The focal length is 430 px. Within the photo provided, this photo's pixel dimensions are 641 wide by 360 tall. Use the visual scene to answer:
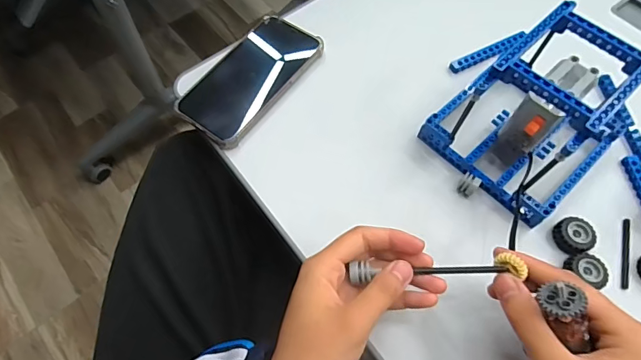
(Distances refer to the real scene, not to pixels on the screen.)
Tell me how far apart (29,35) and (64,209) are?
599 millimetres

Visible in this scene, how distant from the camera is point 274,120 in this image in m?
0.430

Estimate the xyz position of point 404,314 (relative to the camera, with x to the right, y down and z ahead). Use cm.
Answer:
(6.6, 10.8, 35.8)

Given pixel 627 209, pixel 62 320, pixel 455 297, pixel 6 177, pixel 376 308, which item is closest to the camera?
pixel 376 308

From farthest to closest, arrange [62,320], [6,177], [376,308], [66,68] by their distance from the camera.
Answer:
[66,68], [6,177], [62,320], [376,308]

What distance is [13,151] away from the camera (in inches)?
43.75

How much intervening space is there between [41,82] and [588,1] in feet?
4.473

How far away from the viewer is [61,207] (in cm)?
105.3

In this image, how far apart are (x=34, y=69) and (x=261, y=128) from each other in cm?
117.6

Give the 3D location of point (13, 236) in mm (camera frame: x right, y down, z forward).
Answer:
(-763, 140, 1005)

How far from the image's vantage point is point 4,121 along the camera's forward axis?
3.755 ft

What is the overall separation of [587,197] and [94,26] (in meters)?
1.320

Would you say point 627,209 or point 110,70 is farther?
point 110,70

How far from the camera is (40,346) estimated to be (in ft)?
2.896

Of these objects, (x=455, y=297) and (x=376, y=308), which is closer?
(x=376, y=308)

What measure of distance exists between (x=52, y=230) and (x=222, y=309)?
81.6cm

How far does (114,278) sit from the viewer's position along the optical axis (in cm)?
45.1

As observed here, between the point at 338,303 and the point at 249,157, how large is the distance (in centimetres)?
18.4

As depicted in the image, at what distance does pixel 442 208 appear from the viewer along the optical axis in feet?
1.336

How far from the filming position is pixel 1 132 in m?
1.125

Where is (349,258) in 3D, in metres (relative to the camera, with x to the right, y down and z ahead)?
(0.019, 0.055, 0.308)

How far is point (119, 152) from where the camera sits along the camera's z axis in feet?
3.386

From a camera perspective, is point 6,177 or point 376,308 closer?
point 376,308
